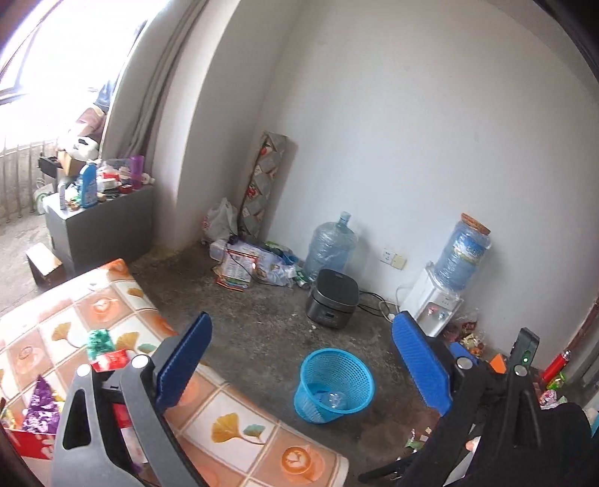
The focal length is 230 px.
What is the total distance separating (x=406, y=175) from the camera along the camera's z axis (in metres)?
1.246

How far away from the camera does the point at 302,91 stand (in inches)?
49.41

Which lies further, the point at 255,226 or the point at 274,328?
the point at 255,226

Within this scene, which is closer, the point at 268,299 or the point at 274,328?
the point at 274,328

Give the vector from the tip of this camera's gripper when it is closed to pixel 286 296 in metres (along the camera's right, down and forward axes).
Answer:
(-0.074, 0.213, 1.148)

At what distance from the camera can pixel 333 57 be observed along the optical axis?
1099 mm

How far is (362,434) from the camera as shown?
653 mm

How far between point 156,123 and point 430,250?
1865 mm

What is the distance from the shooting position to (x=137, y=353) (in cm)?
25.8

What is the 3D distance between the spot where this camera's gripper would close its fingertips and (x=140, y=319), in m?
0.337

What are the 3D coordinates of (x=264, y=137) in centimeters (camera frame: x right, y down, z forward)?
(-21.3, -69.7, 127.2)

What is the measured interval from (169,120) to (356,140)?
1.108m

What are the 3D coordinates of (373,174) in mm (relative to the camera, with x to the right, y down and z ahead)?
(455, -476, 1311)

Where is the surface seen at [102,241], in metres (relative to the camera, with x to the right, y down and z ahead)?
(-0.901, -0.046, 0.764)

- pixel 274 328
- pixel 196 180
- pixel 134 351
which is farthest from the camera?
pixel 196 180

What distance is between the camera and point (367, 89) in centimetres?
112.7

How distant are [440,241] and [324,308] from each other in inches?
35.20

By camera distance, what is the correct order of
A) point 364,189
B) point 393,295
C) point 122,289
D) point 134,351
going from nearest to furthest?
point 134,351
point 122,289
point 364,189
point 393,295

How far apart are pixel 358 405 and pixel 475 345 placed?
4.246ft

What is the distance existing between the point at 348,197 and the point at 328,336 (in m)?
0.844

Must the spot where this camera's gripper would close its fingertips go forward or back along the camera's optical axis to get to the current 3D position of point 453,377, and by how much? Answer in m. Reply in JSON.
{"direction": "back", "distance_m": 0.069}

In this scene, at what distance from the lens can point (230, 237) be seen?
1408 mm

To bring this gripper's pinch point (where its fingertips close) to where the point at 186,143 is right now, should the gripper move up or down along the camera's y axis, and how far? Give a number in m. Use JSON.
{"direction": "up", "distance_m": 0.582}

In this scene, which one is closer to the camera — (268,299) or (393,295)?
(268,299)

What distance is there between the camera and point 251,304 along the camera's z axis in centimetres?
112.8

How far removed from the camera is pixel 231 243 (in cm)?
136.5

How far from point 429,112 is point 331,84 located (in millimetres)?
642
